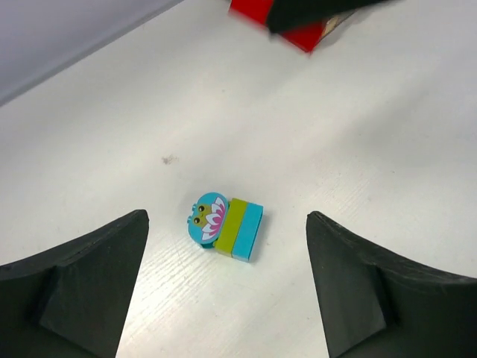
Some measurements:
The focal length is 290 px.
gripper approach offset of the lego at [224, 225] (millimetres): 93
